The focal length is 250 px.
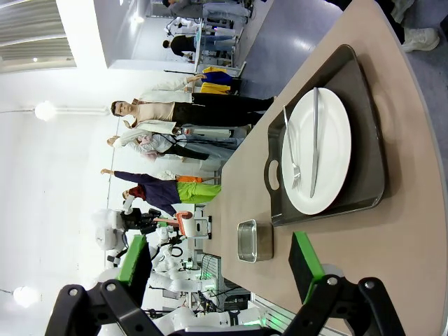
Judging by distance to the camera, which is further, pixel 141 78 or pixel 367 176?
pixel 141 78

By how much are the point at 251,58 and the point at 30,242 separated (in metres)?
5.807

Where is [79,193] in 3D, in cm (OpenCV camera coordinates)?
(-324.2, 46.9, 502.1)

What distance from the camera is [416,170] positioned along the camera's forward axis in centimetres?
26.6

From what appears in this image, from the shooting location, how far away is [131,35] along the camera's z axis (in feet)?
14.373

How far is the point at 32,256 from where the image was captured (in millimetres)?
4297

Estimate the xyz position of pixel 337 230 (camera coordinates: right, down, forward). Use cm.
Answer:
(20.7, 10.6, 42.5)

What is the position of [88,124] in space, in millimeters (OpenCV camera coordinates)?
(-3169, -1123, 5259)

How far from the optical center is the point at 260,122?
0.878 metres

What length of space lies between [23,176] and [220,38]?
5161 mm

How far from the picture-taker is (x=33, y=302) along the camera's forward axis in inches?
158.63

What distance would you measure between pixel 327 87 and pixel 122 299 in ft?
1.685

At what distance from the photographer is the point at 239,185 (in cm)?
107.7

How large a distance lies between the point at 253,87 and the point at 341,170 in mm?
3158

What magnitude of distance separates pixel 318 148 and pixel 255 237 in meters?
0.321

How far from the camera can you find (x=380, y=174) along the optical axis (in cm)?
33.3

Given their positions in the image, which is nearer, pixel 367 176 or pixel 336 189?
pixel 367 176

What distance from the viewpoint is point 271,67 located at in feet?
8.981

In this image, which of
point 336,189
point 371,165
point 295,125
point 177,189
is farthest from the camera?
point 177,189

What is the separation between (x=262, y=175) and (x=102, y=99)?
16.138 ft

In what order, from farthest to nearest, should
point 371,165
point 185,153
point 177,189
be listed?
point 177,189, point 185,153, point 371,165

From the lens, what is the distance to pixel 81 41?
10.747ft

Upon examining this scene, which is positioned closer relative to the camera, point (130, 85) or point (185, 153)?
point (185, 153)
